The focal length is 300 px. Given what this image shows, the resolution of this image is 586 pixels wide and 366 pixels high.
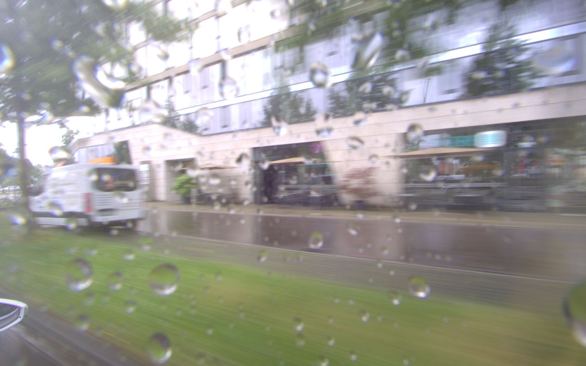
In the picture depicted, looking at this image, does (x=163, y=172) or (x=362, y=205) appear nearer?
(x=362, y=205)

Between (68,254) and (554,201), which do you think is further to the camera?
(554,201)

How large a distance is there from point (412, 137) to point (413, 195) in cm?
280

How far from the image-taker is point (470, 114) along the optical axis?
1354 cm

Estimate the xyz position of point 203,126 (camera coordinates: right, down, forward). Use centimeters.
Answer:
(-687, -420, 2319)

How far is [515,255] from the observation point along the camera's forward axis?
20.9ft

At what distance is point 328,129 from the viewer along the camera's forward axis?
17307 mm

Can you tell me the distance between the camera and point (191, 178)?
73.9 feet

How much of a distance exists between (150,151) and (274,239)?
21.9 metres

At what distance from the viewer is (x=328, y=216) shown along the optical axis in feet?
44.1

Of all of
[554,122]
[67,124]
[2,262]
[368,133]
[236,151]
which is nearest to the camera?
[2,262]

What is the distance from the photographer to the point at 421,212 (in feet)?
44.6

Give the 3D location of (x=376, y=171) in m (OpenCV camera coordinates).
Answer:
(4.38, -0.56, 15.82)

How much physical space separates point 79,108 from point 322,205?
1277cm

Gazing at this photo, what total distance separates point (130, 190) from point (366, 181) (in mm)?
10280

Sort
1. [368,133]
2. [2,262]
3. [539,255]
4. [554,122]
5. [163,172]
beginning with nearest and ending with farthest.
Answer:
[2,262]
[539,255]
[554,122]
[368,133]
[163,172]

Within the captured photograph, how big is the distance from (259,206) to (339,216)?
22.3 ft

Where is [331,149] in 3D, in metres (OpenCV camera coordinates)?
(2.23, -1.85, 17.18)

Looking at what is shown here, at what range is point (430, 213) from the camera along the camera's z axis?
13039 mm

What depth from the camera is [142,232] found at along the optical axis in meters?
10.5

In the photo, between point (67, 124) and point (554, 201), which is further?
point (554, 201)

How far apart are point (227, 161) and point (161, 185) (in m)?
7.99

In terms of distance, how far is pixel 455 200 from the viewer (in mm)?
13717
